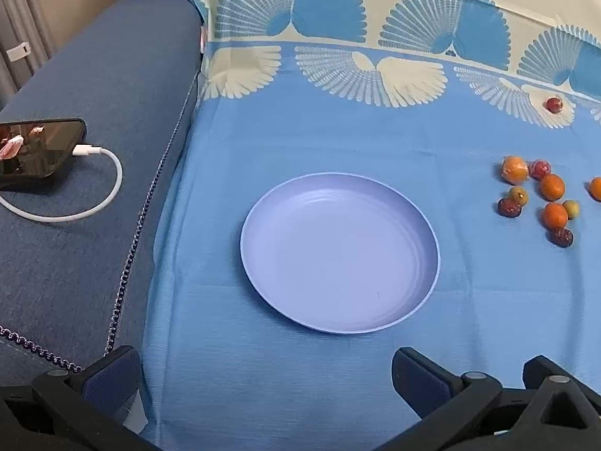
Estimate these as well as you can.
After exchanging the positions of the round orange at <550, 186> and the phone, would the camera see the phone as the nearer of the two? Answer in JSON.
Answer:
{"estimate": "no"}
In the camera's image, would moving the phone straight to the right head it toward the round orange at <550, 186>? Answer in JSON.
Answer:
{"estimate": "yes"}
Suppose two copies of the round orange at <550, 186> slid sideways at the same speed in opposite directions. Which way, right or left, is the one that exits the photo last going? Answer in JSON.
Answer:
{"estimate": "left"}
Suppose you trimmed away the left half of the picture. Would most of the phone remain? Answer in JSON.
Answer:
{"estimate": "no"}
